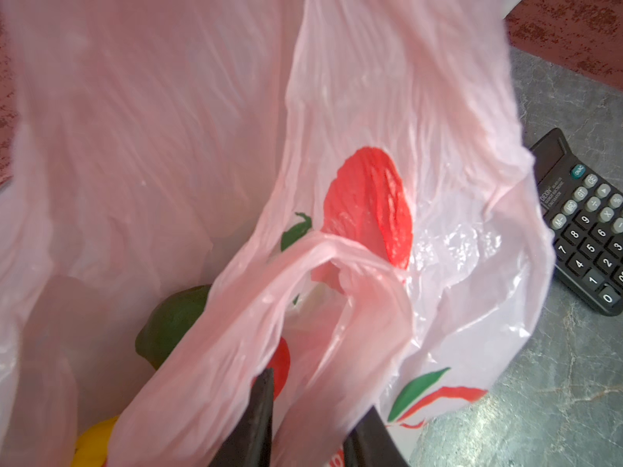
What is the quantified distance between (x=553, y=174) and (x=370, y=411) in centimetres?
32.7

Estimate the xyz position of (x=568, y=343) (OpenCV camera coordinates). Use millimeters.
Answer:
(230, 92, 240)

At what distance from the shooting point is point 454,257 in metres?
0.086

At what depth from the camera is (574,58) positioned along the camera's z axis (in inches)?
16.20

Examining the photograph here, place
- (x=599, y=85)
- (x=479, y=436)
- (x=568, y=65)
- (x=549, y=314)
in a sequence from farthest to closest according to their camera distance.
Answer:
(x=568, y=65), (x=599, y=85), (x=549, y=314), (x=479, y=436)

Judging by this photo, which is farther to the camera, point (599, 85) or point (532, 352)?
point (599, 85)

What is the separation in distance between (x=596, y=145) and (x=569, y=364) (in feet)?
0.841

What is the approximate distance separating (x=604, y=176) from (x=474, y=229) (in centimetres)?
36.5

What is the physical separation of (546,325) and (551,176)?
0.141 m

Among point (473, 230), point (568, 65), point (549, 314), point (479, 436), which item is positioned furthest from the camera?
point (568, 65)

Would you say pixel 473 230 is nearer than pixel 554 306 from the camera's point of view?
Yes

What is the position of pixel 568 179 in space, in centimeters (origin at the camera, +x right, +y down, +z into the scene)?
(26.6, -5.2, 27.6)

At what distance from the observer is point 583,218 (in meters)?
0.261

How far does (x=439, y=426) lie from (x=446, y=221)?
0.702 ft

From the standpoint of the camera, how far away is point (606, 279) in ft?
0.808

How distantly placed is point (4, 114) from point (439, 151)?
0.489 m

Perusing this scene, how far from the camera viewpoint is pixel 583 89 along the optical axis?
36.2cm

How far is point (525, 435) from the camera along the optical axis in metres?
0.214

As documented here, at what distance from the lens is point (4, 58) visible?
11.18 inches

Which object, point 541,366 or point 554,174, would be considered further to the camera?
point 554,174

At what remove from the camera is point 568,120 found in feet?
1.120

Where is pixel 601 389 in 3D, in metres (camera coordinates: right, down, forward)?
(0.243, 0.123, 0.225)

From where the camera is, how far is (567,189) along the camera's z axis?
273mm
